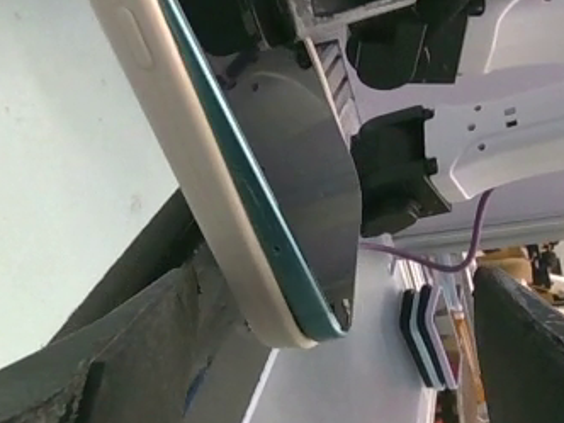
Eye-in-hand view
[request] depth of the spot at pixel 394,335
A: 25.2 cm
B: 13.4 cm
C: 47.3 cm
D: 88.7 cm
[reply] D
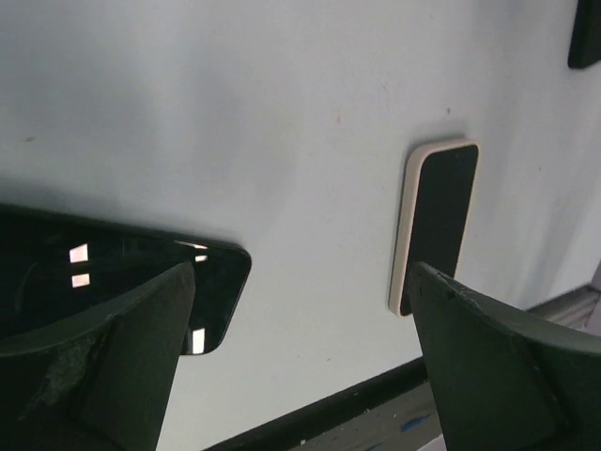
[request] depth of the spot at pixel 332,259
A: 16.7 cm
B: 26.4 cm
[reply] B
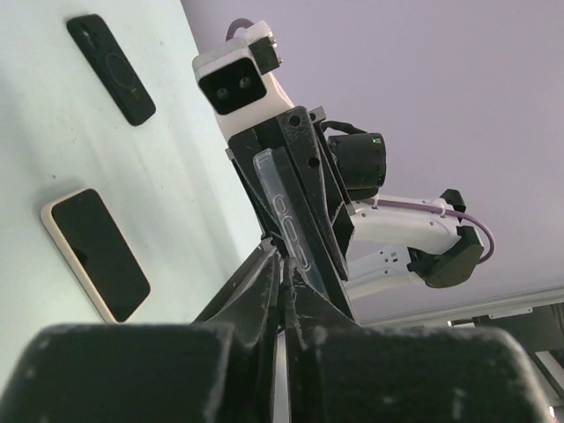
[request] depth of the spot at pixel 270,173
A: 23.1 cm
B: 14.5 cm
[reply] A
